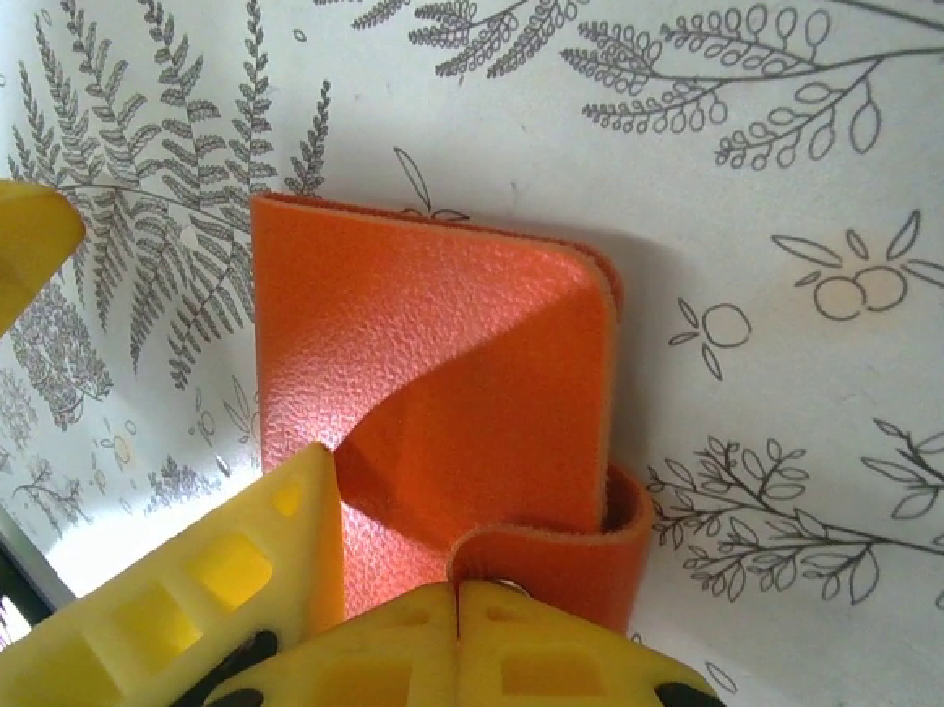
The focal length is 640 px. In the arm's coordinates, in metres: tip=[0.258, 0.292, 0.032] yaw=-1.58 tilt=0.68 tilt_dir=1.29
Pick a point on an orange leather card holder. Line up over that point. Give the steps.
Orange leather card holder: at (427, 357)
Spot straight below the gripper: (529, 553)
Offset right in the image ≈ -0.012 m
Offset up in the image ≈ 0.035 m
Image right, in the arm's axes = (cos(yaw), sin(yaw)) = (cos(-1.58), sin(-1.58)) = (-0.009, -1.000)
Image up, in the arm's axes = (-sin(yaw), cos(yaw)) = (1.000, -0.009)
Move = offset right · image right + offset up · image up = -0.012 · (-0.009, -1.000) + 0.035 · (1.000, -0.009) = (0.035, 0.012) m
Target = tip + move = (0.258, 0.292) + (0.035, 0.012) = (0.293, 0.304) m
Distance to move = √(0.035² + 0.012²) = 0.037 m
Already lined up (within 0.02 m)? 0.037 ≥ 0.02, so no
